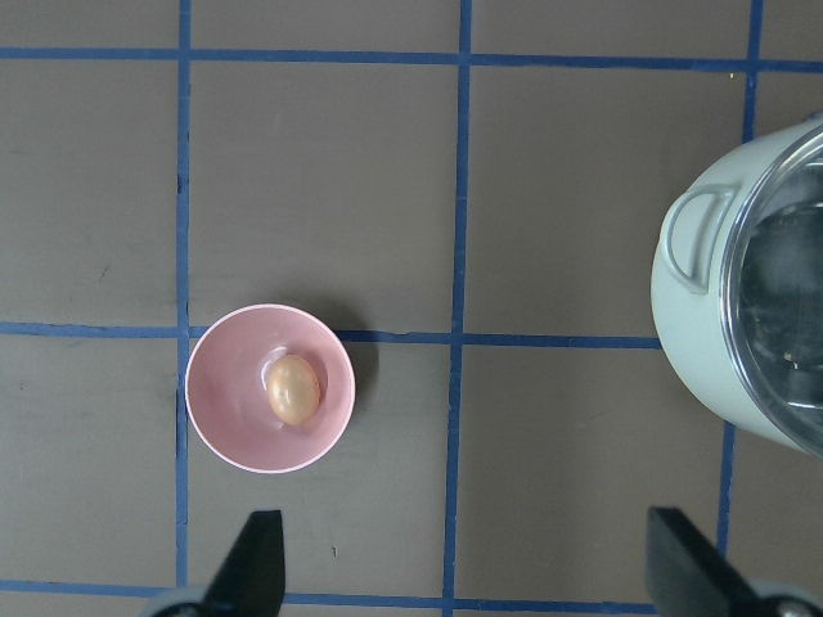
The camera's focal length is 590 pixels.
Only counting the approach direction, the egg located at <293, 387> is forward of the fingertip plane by 13.4in.
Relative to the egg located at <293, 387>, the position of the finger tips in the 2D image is lower.
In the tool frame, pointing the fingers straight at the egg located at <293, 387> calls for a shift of 4.5in to the left and 1.7in down.
